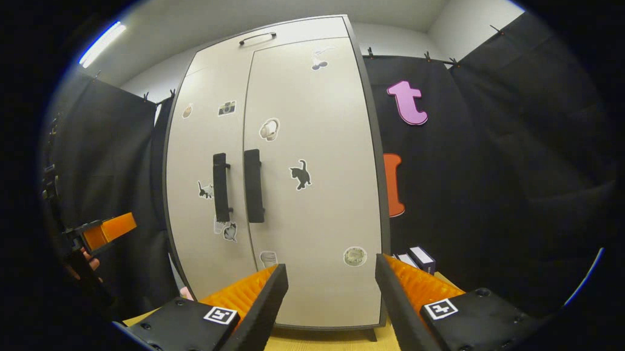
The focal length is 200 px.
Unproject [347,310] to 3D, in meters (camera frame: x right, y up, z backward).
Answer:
(0.068, -0.321, -0.310)

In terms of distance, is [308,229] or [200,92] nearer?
[308,229]

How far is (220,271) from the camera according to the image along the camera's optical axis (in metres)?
0.360

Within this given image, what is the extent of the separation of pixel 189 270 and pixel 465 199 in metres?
1.076

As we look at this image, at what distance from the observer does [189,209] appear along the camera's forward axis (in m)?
0.381

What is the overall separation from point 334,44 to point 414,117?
56.5cm

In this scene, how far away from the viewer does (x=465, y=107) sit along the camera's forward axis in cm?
68.6

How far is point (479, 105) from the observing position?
62.3cm

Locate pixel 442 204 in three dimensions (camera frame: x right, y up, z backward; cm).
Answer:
(56.7, -14.3, -70.3)

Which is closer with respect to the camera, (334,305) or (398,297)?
(398,297)

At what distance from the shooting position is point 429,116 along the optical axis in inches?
28.84

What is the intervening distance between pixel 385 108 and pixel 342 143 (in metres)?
0.593

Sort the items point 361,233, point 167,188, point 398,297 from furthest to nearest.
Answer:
point 167,188, point 361,233, point 398,297

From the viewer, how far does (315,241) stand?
12.89 inches

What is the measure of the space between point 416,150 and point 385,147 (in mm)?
143

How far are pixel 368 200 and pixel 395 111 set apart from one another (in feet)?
2.130

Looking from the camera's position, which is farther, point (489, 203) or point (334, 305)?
point (489, 203)

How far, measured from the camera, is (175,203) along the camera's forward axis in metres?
0.392

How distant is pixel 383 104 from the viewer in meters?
0.782

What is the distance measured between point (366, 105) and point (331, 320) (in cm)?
51.8

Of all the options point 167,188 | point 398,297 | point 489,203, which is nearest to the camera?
point 398,297

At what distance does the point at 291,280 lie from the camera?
33.2 cm

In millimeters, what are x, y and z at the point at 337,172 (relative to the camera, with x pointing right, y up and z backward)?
(43, 6, -328)
